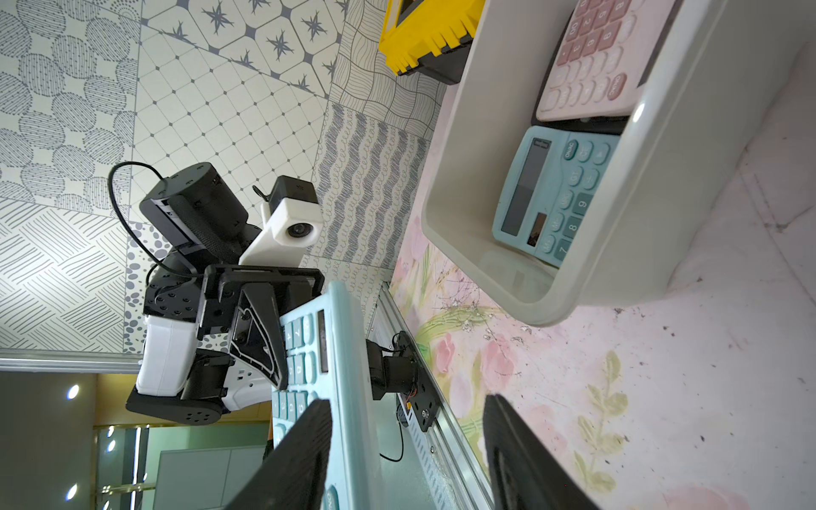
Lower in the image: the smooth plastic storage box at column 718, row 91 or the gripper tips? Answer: the gripper tips
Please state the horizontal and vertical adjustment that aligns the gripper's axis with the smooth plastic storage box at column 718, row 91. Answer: right by 7.1 in; up by 3.6 in
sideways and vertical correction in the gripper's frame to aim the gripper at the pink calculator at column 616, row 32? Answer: right by 6.7 in; up by 5.2 in
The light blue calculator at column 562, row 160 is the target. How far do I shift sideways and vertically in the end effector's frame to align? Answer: right by 6.1 in; up by 1.4 in
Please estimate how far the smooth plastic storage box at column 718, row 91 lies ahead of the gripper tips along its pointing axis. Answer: 4.9 in
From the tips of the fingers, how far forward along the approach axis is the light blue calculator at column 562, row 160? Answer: 9.0 in
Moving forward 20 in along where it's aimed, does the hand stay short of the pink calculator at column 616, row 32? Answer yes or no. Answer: no
